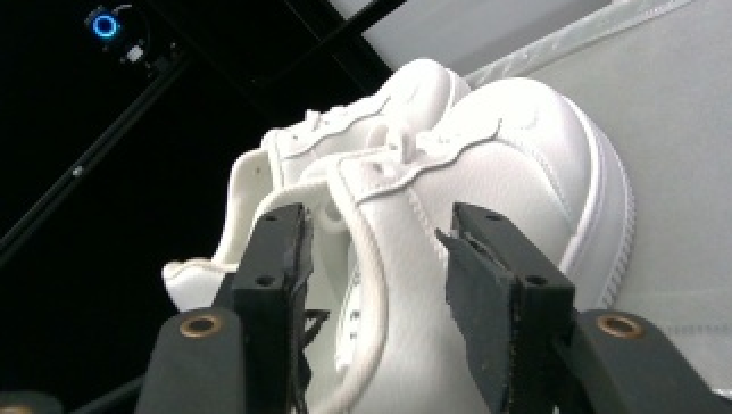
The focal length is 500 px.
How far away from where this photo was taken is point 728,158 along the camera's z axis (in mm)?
201

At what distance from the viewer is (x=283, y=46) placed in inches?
59.94

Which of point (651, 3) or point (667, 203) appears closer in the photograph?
point (667, 203)

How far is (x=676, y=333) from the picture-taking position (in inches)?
6.60

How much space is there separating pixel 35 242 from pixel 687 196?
1.22 meters

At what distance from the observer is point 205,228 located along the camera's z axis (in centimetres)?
133.3

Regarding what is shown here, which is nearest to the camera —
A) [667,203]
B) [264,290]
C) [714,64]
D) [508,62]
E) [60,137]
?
[264,290]

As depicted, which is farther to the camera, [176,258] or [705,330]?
[176,258]

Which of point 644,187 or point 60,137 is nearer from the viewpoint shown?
point 644,187

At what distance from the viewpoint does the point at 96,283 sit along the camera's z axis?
1128 mm

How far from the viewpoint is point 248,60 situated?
1460 millimetres

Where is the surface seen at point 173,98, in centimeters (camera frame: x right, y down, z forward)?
(-52.5, -29.5, 132.2)

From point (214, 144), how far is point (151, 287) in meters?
0.43

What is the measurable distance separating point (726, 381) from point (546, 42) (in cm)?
28.3

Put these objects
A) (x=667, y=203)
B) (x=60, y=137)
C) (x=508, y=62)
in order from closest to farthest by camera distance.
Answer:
(x=667, y=203) → (x=508, y=62) → (x=60, y=137)

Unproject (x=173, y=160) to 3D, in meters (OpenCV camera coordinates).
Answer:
(-0.516, -0.125, 1.297)

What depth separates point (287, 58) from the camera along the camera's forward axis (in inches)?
60.34

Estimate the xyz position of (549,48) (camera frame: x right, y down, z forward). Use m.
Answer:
(0.130, -0.113, 0.362)

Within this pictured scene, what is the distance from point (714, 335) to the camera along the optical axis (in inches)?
6.27

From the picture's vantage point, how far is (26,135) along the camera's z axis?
108.5 cm

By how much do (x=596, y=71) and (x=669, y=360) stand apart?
279 millimetres

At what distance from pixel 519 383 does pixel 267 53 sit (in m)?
1.54

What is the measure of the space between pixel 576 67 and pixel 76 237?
3.752ft
